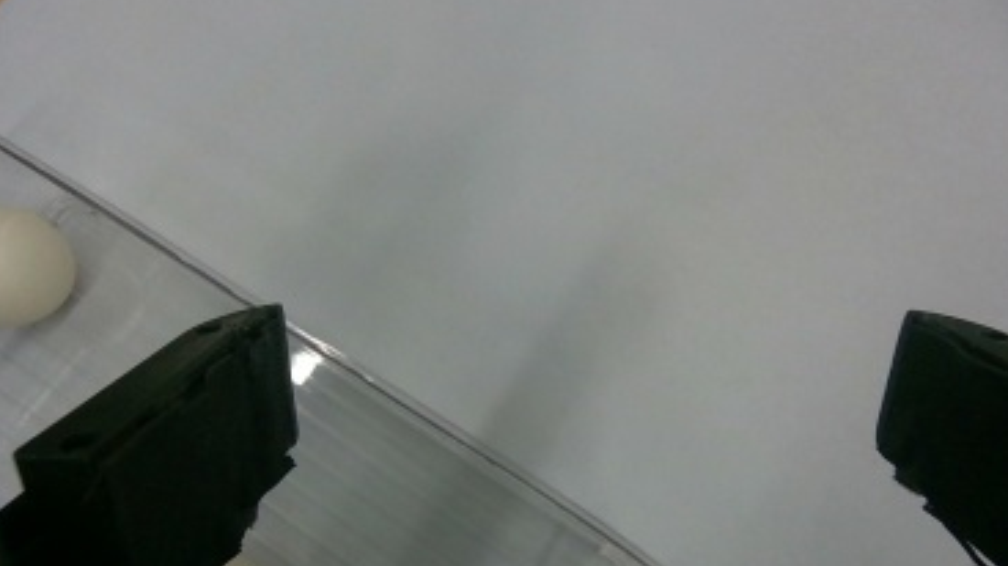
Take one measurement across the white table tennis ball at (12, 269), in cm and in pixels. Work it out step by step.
Real span ≈ 3.8 cm
Edge pixels: (12, 210), (12, 325)
Apparent span = 325 - 210 = 115 px
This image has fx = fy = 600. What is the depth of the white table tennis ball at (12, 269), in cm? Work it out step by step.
Depth = focal length × real span / apparent span = 600 × 3.8 / 115 = 19.8 cm
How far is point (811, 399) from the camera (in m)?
0.22
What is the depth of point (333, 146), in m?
0.23
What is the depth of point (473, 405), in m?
0.21
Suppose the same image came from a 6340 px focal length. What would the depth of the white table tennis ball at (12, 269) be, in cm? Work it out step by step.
Depth = focal length × real span / apparent span = 6340 × 3.8 / 115 = 209.5 cm
